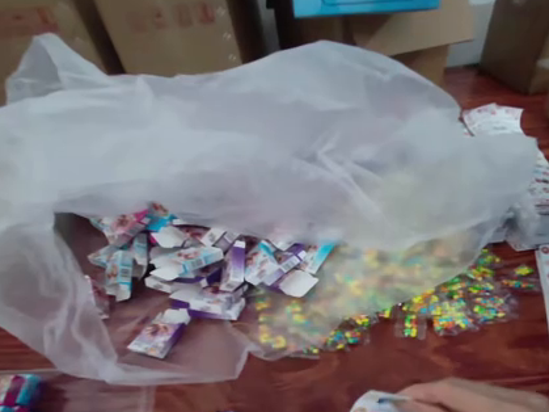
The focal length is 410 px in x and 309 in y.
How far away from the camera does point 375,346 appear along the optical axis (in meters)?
0.424

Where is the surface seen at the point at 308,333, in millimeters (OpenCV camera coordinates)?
(38, 193, 444)

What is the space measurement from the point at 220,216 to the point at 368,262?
0.616 feet

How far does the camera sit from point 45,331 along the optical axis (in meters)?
0.385

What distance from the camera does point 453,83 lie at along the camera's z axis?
1241 millimetres

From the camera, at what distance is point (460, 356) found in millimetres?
399

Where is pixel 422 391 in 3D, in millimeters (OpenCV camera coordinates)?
(94, 153, 224)

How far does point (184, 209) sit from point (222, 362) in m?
0.218

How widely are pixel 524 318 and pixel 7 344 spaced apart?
628 mm

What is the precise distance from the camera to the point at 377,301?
0.444 m

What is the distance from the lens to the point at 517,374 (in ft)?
1.210

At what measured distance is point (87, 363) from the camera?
0.403m

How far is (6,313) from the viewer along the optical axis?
1.187 feet

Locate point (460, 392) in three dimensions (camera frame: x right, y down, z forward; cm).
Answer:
(11.1, 14.5, 20.8)

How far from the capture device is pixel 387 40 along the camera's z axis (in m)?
0.811
